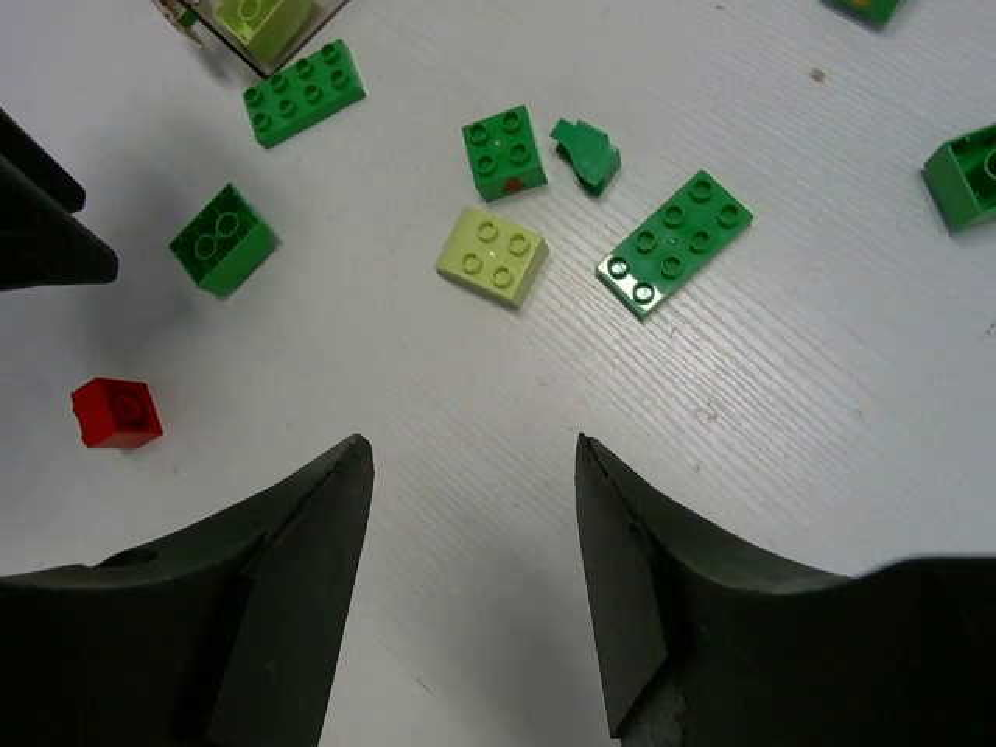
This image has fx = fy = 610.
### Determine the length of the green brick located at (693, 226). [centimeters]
6 cm end to end.

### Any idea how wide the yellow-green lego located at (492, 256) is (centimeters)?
Close to 4 cm.

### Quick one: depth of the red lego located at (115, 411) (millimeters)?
Roughly 307 mm.

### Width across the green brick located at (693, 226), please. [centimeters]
I'd put it at 3 cm.

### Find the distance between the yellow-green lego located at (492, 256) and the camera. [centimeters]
The camera is 27 cm from the yellow-green lego located at (492, 256).

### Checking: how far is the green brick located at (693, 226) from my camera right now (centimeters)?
I'd estimate 26 cm.

